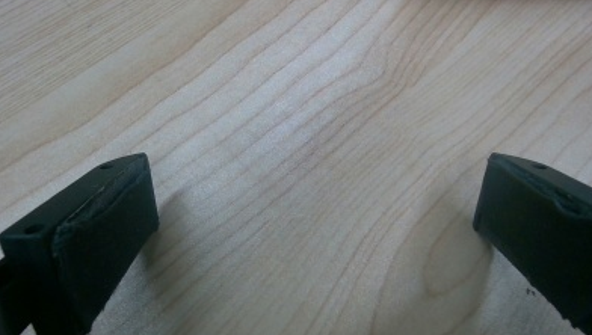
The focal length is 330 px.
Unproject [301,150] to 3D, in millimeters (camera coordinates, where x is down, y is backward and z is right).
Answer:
(-6, -107, 2)

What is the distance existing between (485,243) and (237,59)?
0.102m

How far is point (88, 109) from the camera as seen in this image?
0.111 meters

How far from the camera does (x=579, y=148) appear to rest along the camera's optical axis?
0.362 feet

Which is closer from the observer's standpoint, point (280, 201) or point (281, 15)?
point (280, 201)

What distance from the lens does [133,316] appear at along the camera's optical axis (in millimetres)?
87

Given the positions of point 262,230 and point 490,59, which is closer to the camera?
point 262,230

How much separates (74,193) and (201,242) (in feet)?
0.126

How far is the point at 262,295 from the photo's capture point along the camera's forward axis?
0.296 feet

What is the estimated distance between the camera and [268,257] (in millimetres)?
94

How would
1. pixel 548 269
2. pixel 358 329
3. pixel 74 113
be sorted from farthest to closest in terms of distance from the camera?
1. pixel 74 113
2. pixel 358 329
3. pixel 548 269

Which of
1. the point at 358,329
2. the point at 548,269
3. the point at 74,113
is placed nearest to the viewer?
the point at 548,269

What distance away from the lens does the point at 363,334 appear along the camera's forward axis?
0.087 meters

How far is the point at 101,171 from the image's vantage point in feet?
0.246

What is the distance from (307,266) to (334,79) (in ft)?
0.215

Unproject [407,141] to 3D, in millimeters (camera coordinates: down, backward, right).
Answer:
(-9, -109, 37)

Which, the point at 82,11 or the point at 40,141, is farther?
the point at 82,11

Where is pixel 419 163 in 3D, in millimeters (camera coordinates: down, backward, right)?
(-1, -107, 40)

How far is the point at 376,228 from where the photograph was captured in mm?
98

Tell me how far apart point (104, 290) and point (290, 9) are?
0.115 metres

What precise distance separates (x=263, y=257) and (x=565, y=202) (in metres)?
0.071

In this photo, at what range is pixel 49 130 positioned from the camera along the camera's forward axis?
107mm

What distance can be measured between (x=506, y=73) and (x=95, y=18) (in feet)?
0.517
